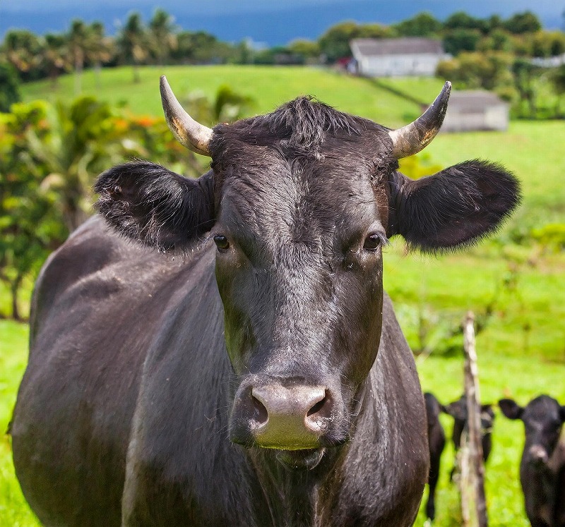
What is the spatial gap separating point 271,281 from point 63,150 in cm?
2361

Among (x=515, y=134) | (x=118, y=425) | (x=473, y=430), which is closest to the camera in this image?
(x=118, y=425)

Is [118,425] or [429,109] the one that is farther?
[118,425]

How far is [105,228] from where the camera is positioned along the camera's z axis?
5.96m

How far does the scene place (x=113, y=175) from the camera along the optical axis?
12.2ft

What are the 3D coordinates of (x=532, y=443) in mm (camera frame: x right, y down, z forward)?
(2200, 1582, 6613)

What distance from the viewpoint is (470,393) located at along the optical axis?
6414 mm

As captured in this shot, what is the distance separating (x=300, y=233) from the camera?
3.02 m

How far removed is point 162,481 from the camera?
364 cm

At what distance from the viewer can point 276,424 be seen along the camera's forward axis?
261cm

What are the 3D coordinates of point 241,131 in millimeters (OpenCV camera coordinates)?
(-191, -610, 3479)

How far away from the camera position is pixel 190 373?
3.89m

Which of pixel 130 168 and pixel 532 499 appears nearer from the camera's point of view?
pixel 130 168

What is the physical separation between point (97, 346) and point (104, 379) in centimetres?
38

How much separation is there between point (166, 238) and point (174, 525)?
1395 mm

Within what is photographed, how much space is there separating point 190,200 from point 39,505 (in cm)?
273

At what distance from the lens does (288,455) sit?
3.01 metres

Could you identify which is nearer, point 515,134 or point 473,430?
point 473,430

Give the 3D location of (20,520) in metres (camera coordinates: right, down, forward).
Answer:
(-2.23, 2.19, 6.40)

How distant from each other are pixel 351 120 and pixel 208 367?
140 centimetres

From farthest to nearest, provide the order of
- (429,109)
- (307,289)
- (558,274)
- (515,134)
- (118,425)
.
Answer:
(515,134) > (558,274) > (118,425) > (429,109) > (307,289)

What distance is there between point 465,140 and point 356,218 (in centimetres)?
6638

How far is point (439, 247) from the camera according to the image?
3.74m
